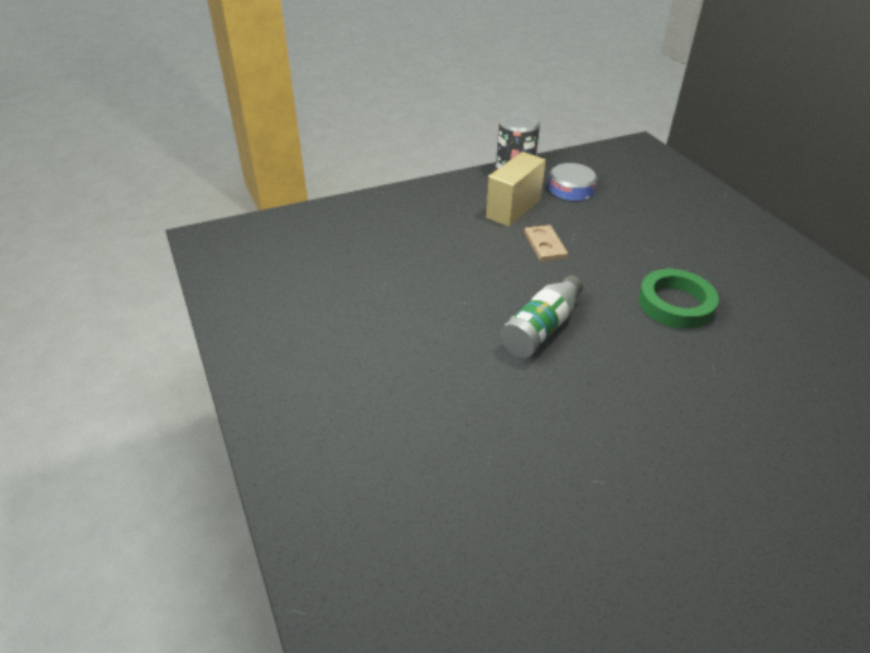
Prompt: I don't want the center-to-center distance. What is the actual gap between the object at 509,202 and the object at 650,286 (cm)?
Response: 25

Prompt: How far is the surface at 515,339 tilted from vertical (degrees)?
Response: 0

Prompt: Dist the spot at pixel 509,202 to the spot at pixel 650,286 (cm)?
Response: 27

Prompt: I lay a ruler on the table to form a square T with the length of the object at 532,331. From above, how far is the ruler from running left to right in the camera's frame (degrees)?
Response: 38

